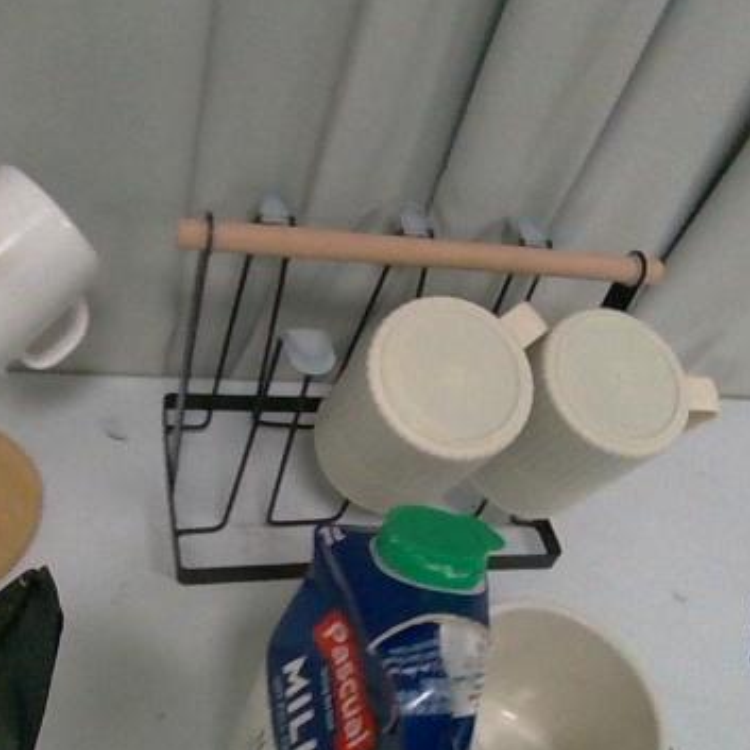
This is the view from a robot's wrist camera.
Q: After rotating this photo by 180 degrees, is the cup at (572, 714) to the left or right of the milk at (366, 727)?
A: left
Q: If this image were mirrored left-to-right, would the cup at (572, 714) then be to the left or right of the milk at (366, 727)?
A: left
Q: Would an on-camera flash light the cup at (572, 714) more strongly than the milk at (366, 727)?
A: no
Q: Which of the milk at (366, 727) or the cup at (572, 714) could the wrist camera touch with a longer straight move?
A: the cup
